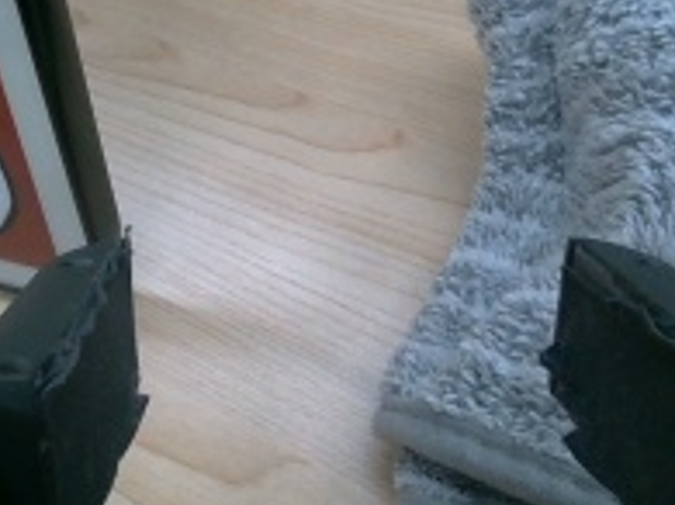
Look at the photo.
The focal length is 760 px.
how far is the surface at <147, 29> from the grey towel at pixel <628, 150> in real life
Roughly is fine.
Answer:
roughly 6 in
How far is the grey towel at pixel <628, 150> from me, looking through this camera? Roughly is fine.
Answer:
roughly 6 in
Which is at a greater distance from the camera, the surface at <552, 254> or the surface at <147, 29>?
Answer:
the surface at <147, 29>
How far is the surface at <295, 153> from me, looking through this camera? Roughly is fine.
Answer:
roughly 9 in
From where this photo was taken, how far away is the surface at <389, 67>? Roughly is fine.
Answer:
roughly 9 in
